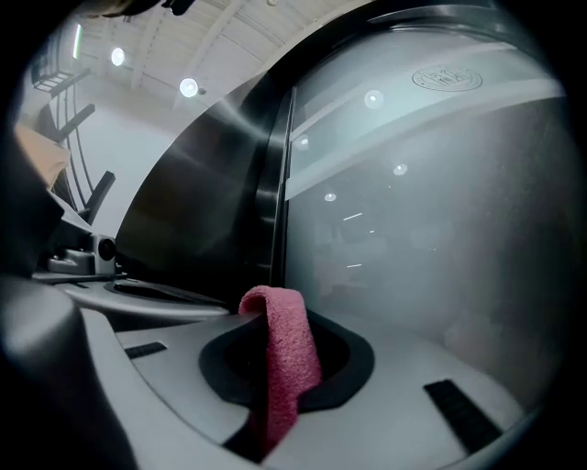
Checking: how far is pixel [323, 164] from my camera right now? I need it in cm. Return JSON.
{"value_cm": 21.2}
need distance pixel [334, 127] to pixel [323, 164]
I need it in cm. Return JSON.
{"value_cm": 10.0}
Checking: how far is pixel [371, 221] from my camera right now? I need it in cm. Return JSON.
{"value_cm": 13.5}
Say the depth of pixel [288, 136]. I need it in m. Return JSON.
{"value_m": 0.344}
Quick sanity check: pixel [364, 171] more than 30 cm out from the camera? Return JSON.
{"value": false}
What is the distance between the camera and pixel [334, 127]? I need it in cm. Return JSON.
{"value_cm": 22.5}
